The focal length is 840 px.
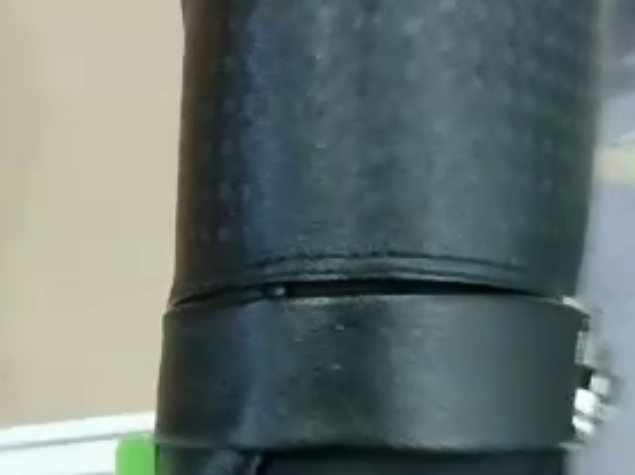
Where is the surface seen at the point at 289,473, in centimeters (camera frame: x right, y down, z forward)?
(-0.3, 3.0, 10.3)

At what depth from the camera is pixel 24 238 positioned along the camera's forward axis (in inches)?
15.47

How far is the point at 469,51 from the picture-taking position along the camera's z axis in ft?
0.337

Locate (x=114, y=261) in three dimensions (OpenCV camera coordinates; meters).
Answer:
(-0.097, 0.012, 0.397)

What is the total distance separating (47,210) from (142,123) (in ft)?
0.210

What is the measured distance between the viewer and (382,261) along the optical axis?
10.2cm

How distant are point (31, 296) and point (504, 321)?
0.340 metres

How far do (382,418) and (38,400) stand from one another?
35.6cm

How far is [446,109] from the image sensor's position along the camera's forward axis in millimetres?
102

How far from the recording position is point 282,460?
0.103m

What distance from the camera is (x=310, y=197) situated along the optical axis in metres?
0.104

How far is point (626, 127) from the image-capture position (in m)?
1.294

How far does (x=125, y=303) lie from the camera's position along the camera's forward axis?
1.323 feet

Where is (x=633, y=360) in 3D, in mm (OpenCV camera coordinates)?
(561, 209, 1403)

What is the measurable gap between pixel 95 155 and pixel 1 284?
84 mm

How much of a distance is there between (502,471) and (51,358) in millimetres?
346

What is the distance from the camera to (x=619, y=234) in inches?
53.07

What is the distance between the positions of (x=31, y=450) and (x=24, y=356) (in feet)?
0.643
